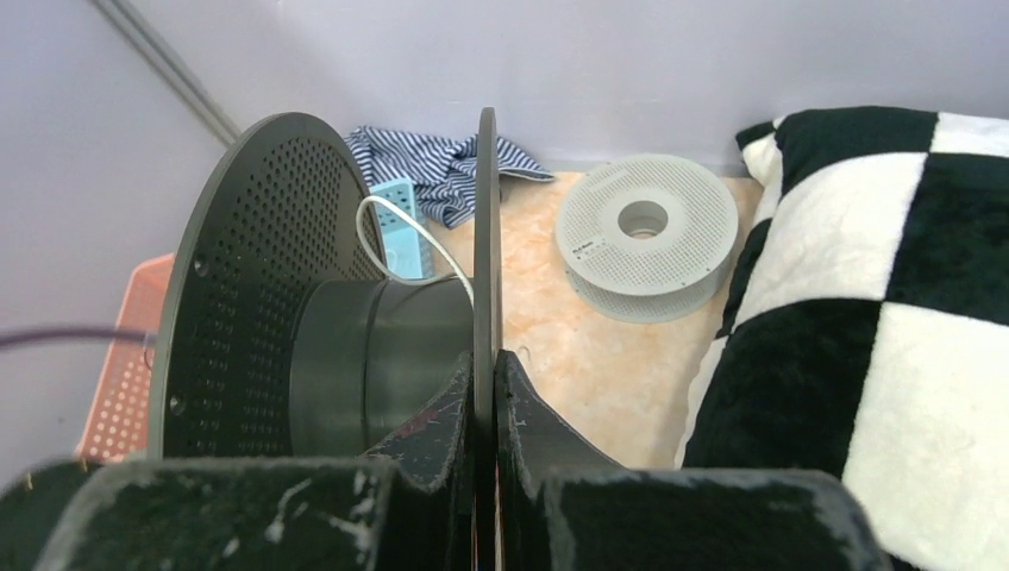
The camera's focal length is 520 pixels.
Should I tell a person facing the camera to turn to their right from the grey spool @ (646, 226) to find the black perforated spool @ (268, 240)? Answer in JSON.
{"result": "yes"}
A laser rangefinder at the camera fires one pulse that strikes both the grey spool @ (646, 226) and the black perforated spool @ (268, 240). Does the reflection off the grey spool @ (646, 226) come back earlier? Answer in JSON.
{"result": "no"}
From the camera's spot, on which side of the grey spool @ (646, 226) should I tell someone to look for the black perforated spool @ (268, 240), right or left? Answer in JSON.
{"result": "left"}
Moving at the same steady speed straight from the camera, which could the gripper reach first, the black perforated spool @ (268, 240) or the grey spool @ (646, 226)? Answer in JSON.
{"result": "the black perforated spool"}
